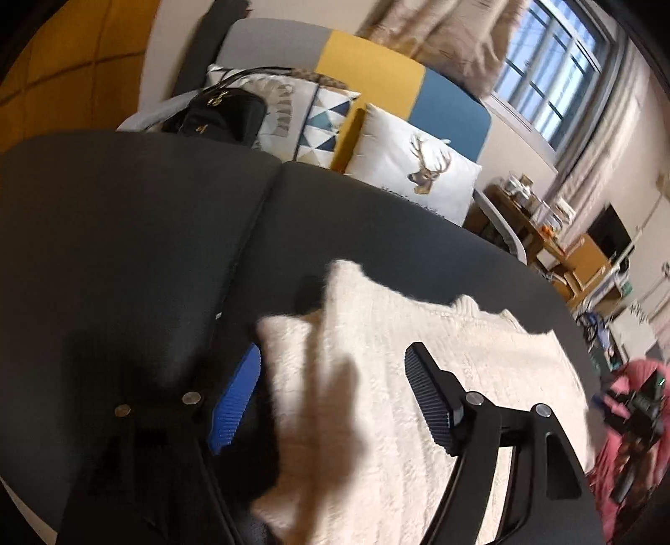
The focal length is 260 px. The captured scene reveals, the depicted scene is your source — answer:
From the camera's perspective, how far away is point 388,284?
27.7 centimetres

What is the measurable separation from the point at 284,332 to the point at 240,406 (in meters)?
0.071

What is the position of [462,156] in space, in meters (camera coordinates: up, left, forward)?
(0.495, -0.526, 0.836)

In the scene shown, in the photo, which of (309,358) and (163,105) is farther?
(163,105)

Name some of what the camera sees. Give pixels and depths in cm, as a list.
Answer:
- black bench (126,252): 18.1 cm

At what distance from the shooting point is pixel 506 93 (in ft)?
3.101

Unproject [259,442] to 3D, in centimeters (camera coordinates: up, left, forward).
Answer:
(-10.0, 4.4, 13.4)

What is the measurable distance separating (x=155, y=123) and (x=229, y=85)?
0.273 m

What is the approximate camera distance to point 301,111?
0.657m

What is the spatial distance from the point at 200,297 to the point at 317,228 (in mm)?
161

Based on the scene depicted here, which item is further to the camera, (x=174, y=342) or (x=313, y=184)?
(x=313, y=184)

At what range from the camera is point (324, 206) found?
0.339 metres

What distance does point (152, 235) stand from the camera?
205 millimetres

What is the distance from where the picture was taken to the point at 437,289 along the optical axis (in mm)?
309

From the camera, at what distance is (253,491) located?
4.31 inches

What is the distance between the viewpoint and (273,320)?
0.163m

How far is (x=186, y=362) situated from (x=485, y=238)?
5.275 ft

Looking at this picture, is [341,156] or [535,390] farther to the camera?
[341,156]
